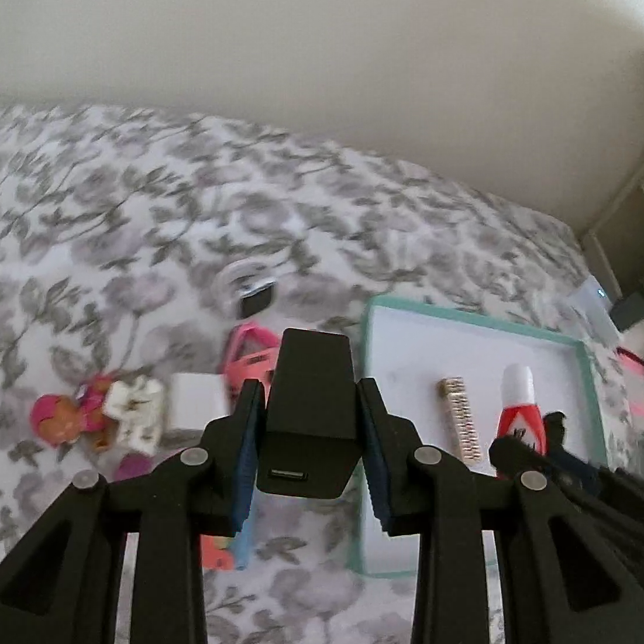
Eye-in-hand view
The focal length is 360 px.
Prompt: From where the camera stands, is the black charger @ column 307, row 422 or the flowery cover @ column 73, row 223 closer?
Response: black charger

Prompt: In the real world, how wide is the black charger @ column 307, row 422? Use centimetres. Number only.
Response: 2.7

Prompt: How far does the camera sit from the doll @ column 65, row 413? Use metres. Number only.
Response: 0.195

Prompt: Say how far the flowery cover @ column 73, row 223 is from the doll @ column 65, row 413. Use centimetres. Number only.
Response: 21.7

